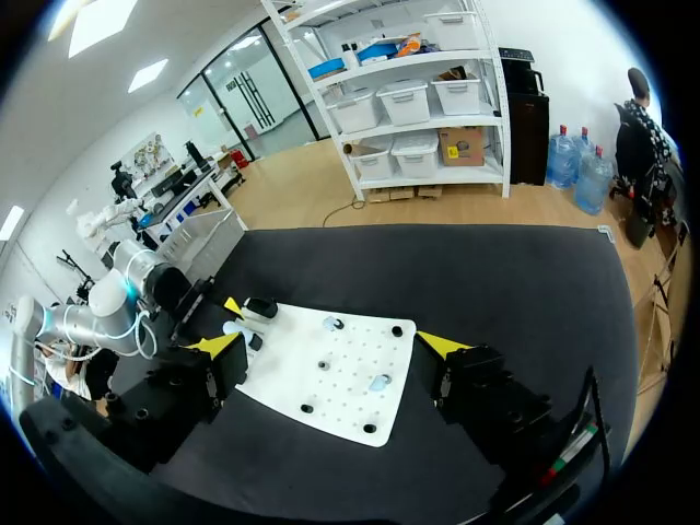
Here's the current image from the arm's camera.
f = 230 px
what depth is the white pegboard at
Approximately 9.9 inches.
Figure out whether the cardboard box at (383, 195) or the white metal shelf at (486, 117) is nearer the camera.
The white metal shelf.
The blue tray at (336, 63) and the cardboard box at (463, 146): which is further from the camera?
The cardboard box.
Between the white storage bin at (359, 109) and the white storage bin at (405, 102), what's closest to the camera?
The white storage bin at (405, 102).
